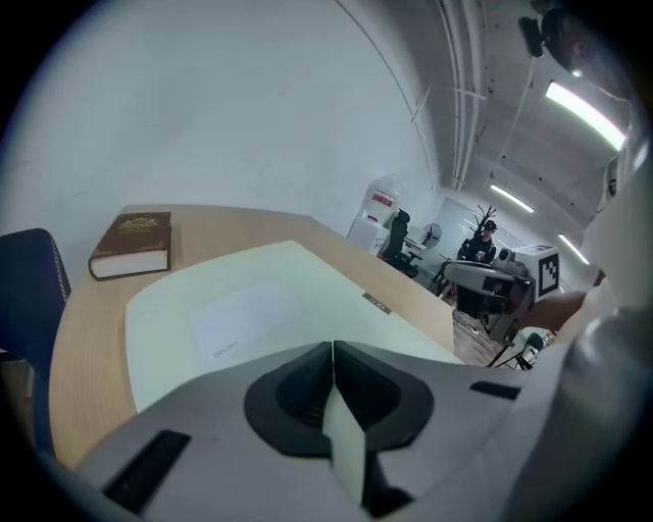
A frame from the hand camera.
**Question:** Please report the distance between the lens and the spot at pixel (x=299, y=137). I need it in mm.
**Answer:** The camera is 678 millimeters from the spot at pixel (x=299, y=137).

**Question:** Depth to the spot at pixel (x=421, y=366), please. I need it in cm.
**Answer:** 6.4 centimeters from the camera.

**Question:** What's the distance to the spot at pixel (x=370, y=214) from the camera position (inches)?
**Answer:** Approximately 56.7 inches.

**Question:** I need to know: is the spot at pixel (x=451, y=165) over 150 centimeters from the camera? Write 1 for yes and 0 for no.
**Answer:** 1

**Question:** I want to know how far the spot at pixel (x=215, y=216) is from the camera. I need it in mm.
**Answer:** About 494 millimeters.

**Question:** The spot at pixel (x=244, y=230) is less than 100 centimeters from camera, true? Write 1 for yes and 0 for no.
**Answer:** 1

